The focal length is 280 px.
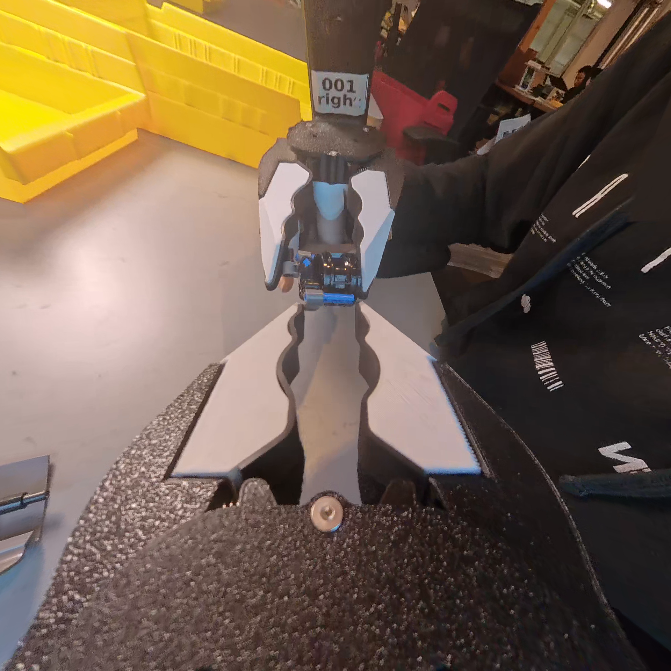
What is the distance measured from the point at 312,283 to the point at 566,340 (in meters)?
0.181

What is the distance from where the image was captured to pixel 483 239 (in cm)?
37.0

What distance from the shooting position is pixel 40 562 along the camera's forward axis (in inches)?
5.13

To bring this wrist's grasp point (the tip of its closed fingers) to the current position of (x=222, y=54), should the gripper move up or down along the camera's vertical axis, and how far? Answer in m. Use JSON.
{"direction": "up", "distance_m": 0.442}

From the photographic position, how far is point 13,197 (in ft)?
0.806

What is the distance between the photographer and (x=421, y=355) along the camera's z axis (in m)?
0.099

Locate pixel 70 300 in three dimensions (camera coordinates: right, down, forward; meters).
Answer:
(-0.199, -0.027, 0.211)

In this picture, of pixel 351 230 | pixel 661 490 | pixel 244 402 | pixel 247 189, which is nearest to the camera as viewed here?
pixel 244 402

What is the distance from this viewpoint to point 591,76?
3.326 meters

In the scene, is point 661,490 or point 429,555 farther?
point 661,490

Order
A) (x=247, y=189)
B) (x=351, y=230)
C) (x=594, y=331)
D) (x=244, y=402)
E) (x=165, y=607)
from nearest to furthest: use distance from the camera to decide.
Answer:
1. (x=165, y=607)
2. (x=244, y=402)
3. (x=594, y=331)
4. (x=351, y=230)
5. (x=247, y=189)

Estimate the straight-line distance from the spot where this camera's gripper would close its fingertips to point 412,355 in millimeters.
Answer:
64

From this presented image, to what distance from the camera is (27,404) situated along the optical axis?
0.542ft

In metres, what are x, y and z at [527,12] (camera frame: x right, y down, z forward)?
(0.579, -0.974, 0.850)

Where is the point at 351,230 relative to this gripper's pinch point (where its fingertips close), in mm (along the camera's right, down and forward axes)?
(13, -74, 84)

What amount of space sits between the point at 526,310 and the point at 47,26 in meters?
0.563

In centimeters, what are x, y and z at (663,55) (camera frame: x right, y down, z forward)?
(24.5, -21.0, 21.1)

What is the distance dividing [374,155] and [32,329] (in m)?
0.265

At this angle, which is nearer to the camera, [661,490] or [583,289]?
[661,490]

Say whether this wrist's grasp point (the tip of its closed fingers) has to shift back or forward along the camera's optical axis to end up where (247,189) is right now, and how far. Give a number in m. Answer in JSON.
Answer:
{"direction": "forward", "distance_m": 0.223}

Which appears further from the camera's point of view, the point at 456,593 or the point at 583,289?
the point at 583,289

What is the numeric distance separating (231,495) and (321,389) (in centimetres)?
16.7

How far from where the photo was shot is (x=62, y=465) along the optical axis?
0.503 ft

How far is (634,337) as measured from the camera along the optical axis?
0.162 metres

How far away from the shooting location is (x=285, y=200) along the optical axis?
0.177 m

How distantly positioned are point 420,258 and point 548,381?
21.8 centimetres

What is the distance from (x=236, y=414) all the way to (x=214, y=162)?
1.428ft
